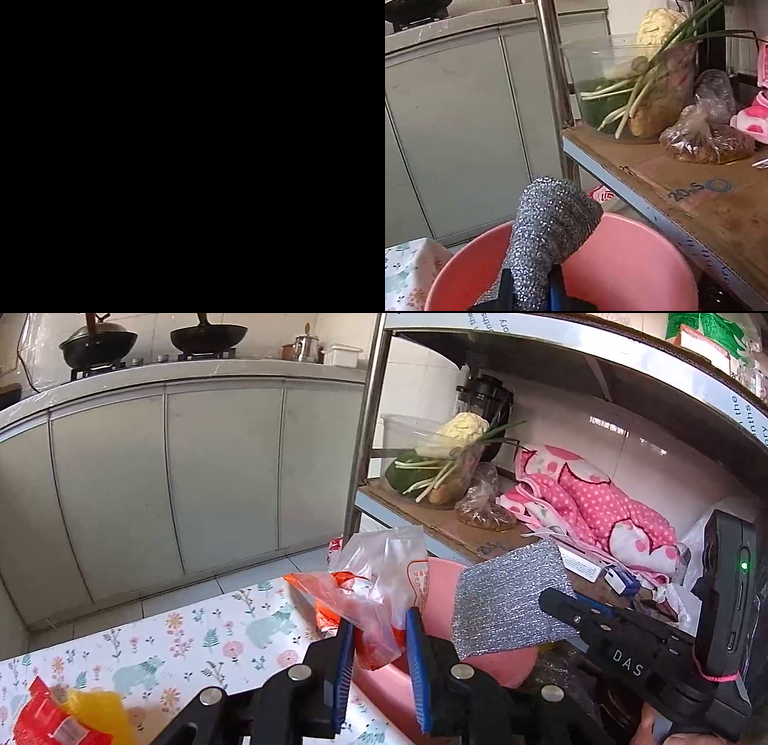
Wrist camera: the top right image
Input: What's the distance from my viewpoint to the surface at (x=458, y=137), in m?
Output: About 0.989 m.
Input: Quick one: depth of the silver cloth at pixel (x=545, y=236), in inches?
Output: Roughly 4.7 in from the viewpoint.
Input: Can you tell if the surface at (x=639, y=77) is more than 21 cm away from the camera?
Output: yes
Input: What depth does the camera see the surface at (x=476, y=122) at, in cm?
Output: I'd estimate 99.8 cm.
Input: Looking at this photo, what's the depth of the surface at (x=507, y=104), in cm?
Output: The depth is 102.3 cm.
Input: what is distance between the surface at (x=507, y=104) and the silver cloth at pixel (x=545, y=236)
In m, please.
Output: Estimated: 0.948 m.
